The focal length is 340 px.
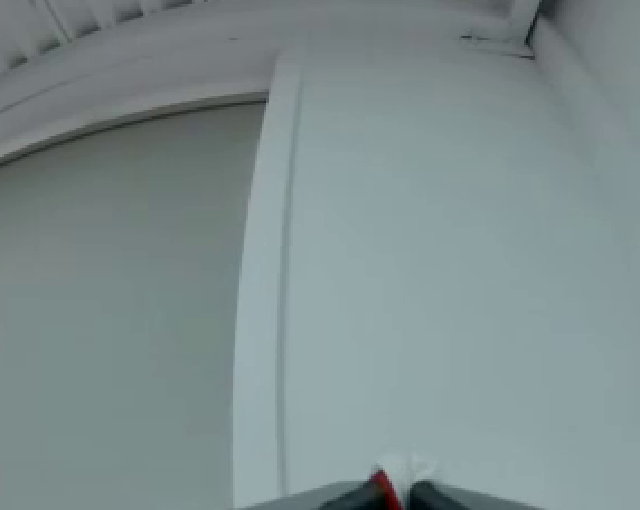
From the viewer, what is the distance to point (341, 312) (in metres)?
0.710

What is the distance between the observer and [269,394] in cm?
63.3

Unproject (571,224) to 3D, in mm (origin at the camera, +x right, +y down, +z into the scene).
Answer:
(651, -106, 741)

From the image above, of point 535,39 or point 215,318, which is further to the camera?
point 535,39

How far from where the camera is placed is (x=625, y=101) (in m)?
0.723

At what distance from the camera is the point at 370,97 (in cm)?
106.4

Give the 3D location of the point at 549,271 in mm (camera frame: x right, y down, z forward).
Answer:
(537, 23, 682)

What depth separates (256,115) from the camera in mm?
1283

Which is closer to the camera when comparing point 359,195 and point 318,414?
point 318,414

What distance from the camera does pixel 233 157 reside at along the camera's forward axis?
1178mm

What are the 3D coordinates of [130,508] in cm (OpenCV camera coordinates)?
(-51.1, 59.2, 68.1)

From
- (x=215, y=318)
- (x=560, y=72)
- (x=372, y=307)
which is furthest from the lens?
(x=560, y=72)

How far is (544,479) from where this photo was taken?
46.3cm

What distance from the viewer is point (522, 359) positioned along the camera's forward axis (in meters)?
0.593

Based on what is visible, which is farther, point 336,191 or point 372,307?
point 336,191

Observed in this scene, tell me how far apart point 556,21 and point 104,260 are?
1.846m

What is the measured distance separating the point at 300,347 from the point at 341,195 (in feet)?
1.299

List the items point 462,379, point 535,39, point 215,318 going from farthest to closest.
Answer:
1. point 535,39
2. point 215,318
3. point 462,379

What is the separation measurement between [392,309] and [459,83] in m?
0.872

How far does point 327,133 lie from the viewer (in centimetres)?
99.4

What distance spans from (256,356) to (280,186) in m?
0.437

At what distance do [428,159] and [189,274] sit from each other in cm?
73.3

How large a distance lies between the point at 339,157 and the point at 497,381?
2.295 feet
